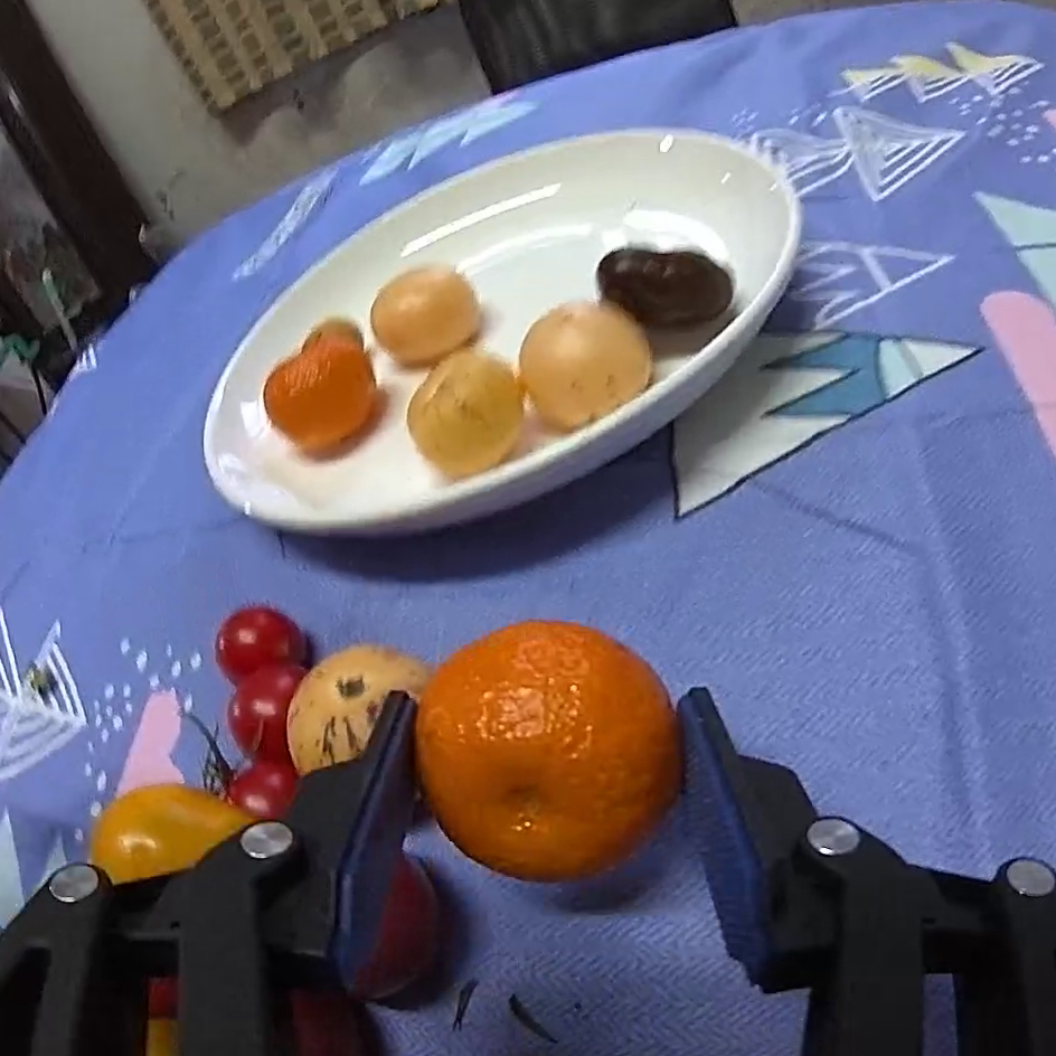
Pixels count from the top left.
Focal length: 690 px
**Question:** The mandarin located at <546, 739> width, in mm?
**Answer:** 43 mm

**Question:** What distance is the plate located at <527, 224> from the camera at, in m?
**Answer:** 0.322 m

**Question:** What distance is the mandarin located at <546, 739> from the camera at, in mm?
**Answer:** 100 mm

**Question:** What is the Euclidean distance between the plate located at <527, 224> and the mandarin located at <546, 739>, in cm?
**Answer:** 29.1 cm

